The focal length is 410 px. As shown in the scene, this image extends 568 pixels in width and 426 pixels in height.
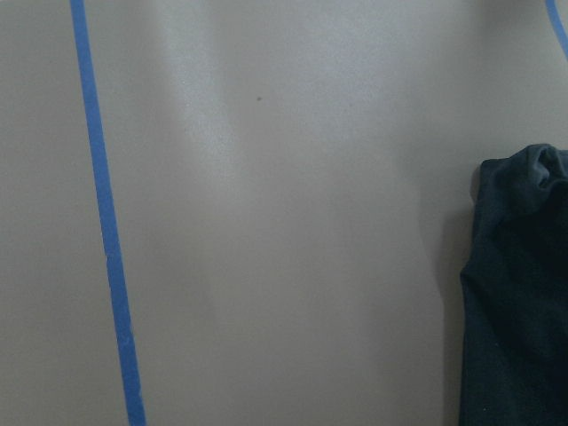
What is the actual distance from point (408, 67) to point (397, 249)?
15.4cm

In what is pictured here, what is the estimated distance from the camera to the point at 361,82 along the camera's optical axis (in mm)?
331

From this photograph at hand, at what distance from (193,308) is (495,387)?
207 mm

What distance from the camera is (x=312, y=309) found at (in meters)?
0.280

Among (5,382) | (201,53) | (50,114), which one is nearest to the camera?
(5,382)

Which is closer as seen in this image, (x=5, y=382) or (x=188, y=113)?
(x=5, y=382)

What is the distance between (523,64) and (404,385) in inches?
11.20

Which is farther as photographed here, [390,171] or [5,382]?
[390,171]

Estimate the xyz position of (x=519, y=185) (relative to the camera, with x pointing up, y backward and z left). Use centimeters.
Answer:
(2.2, -29.6, -16.9)

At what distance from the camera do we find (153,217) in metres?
0.284

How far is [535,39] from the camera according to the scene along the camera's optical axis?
1.185 feet

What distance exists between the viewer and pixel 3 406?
246 mm

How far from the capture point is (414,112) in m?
0.329

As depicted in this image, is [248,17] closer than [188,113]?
No

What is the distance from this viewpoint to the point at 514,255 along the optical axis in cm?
29.4

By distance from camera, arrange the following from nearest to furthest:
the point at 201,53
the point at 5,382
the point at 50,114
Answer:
the point at 5,382 < the point at 50,114 < the point at 201,53

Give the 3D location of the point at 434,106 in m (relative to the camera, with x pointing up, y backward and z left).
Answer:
(0.088, -0.333, -0.121)

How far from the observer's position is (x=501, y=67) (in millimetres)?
350

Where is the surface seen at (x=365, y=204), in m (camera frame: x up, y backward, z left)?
(0.008, -0.304, -0.060)

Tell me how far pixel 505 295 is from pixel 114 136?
29.8 cm

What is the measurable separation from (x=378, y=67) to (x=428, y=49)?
4.9cm

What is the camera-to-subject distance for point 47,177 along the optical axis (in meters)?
0.284

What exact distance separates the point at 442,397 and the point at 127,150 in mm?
275
